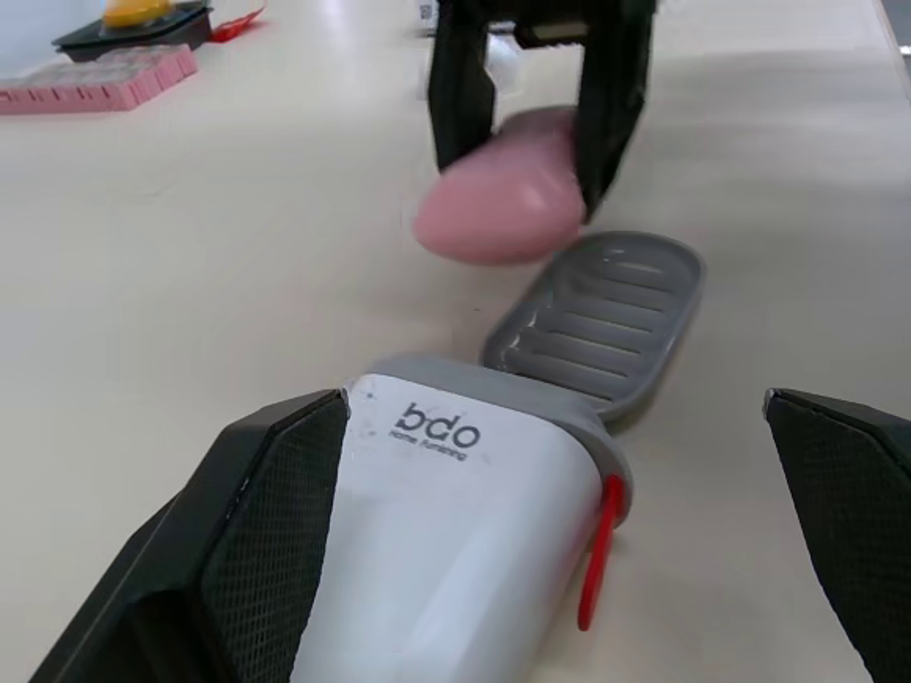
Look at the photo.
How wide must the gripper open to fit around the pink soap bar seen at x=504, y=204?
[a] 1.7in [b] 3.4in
a
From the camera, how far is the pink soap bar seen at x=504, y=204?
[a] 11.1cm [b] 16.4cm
b
